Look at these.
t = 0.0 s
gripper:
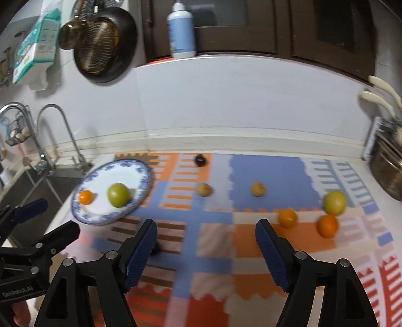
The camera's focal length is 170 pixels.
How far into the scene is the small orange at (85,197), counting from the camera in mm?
300

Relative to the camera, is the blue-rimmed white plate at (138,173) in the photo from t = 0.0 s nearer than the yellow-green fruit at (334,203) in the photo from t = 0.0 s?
Nope

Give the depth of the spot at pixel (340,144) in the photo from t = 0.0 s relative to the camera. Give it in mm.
368

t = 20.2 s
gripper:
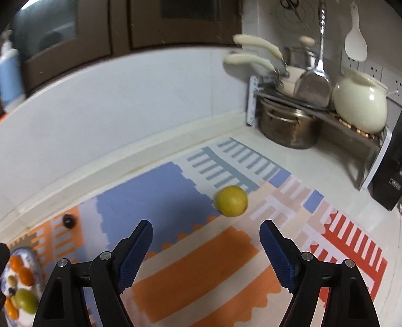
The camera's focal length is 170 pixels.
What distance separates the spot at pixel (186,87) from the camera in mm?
355

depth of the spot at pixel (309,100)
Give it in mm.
320

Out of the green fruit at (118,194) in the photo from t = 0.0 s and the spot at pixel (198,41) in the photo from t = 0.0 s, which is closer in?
green fruit at (118,194) in the photo from t = 0.0 s

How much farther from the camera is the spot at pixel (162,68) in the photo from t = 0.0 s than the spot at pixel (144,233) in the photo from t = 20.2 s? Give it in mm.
259

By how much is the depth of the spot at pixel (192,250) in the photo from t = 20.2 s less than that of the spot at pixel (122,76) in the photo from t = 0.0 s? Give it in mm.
157

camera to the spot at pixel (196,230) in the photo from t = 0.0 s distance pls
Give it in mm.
252

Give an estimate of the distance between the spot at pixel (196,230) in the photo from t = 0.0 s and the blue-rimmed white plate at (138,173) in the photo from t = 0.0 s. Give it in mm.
204

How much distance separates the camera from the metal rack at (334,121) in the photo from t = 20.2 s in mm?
273

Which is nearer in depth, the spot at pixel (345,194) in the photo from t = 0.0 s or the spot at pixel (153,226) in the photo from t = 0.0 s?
spot at pixel (153,226) in the photo from t = 0.0 s

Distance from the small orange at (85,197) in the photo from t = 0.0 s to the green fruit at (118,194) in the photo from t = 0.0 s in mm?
108

